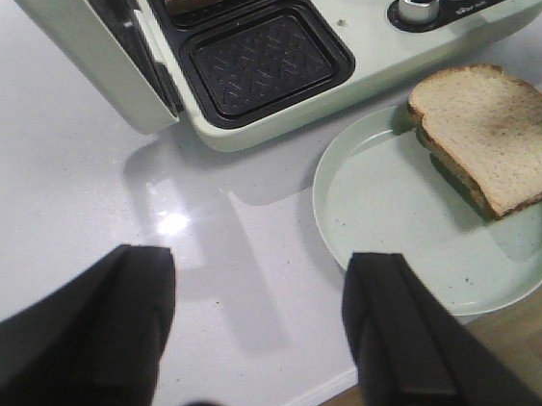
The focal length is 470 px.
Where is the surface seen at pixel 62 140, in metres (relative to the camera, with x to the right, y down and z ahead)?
(-0.207, -0.061, 0.463)

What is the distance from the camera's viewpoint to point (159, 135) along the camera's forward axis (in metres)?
0.453

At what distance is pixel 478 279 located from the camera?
0.350m

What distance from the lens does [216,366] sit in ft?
1.133

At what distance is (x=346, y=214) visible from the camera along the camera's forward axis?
15.18 inches

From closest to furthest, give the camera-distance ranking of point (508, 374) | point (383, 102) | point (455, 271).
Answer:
1. point (508, 374)
2. point (455, 271)
3. point (383, 102)

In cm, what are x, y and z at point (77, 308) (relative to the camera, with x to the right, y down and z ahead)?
(-3.3, 1.8, 8.3)

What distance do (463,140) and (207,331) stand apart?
0.814 feet

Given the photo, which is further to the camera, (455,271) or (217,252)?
(217,252)

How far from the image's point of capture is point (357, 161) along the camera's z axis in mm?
408

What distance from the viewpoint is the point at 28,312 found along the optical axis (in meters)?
0.081

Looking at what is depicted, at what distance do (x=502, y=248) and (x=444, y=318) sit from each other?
0.304 metres

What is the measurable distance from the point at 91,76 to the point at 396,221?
9.71 inches

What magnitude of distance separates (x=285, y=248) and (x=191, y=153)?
0.132 metres

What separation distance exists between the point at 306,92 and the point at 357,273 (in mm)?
298

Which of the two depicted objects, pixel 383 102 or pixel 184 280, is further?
pixel 383 102

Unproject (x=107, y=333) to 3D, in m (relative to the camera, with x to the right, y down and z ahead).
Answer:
(-0.029, 0.023, 0.084)

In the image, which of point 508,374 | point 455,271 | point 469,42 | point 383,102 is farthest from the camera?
point 383,102

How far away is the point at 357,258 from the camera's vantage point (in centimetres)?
11.1

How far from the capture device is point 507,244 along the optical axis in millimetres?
360

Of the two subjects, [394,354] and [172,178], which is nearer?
[394,354]

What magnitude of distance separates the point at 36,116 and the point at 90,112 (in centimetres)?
5.7

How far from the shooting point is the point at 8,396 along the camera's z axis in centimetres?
6.2
